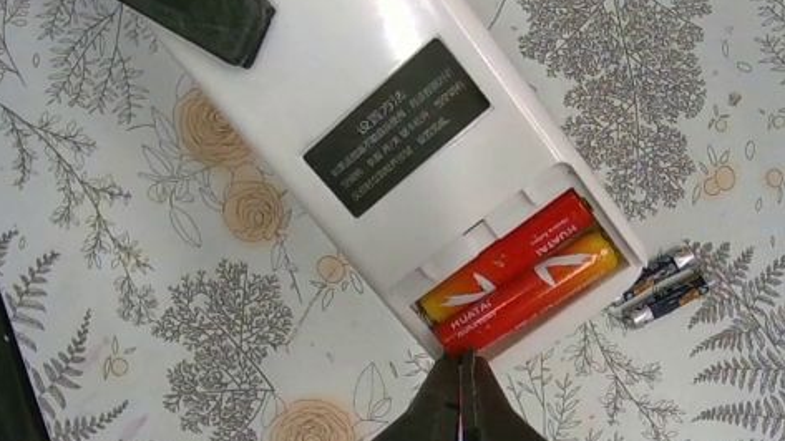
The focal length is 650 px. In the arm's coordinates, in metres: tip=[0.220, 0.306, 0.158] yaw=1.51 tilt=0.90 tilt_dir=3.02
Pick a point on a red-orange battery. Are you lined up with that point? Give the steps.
Red-orange battery: pixel (588, 259)
Spot straight below the gripper: (442, 337)
Error right in the image ≈ 0.027 m
Error up in the image ≈ 0.025 m
Image right, in the arm's axes = (cos(yaw), sin(yaw)) = (cos(1.51), sin(1.51)) = (0.061, 0.998)
Image up, in the arm's axes = (-sin(yaw), cos(yaw)) = (-0.998, 0.061)
Move = error right × image right + error up × image up = 0.027 × (0.061, 0.998) + 0.025 × (-0.998, 0.061) = (-0.023, 0.028) m
Target = tip + move = (0.220, 0.306) + (-0.023, 0.028) = (0.197, 0.334) m
Length of the move = √((-0.023)² + 0.028²) = 0.036 m
Lined up (within 0.02 m)? 0.036 ≥ 0.02, so no
